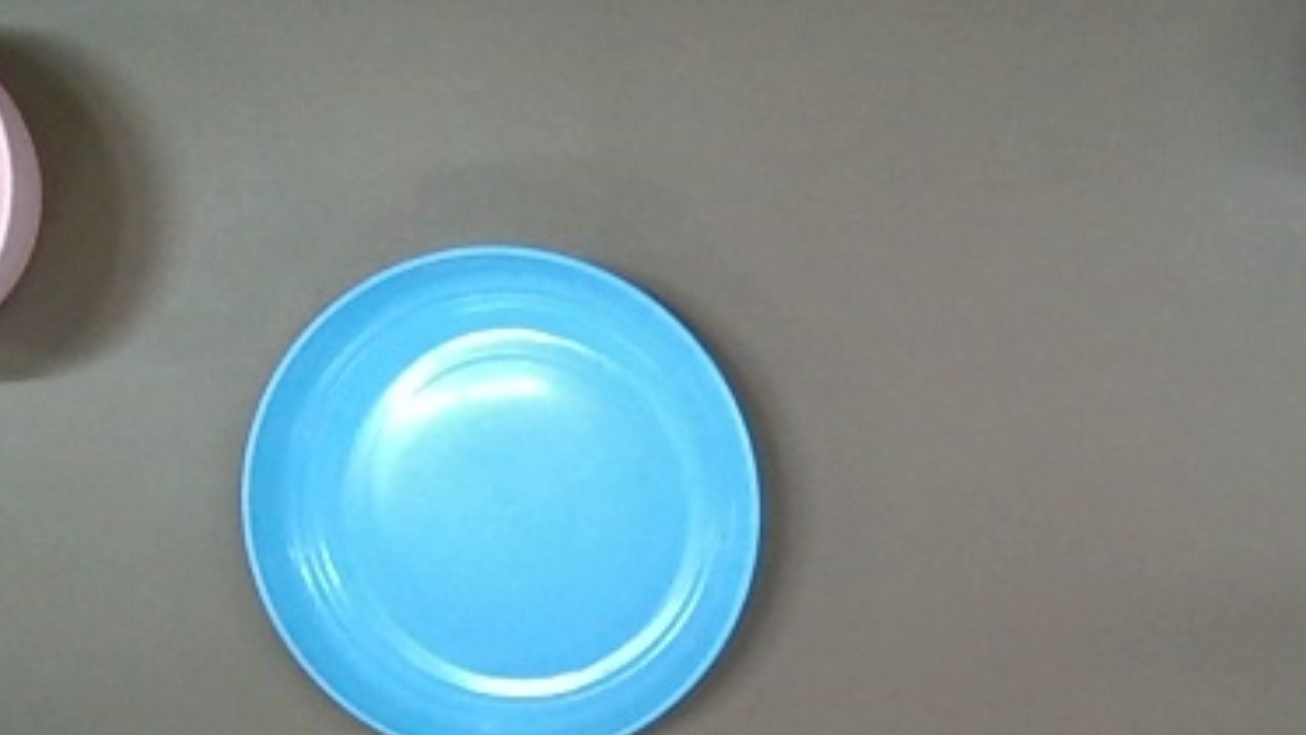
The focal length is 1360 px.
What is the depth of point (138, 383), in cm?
54.1
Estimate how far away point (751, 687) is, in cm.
55.0
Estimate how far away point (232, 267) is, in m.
0.53
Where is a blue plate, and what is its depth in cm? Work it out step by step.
Pixel: (498, 505)
Endpoints: (243, 505), (761, 505)
Span in the image = 761 − 243 = 518 px
Physical span ≈ 20.1 cm
Depth = focal length × physical span ÷ span in the image = 1360 × 20.1 ÷ 518 = 52.8 cm
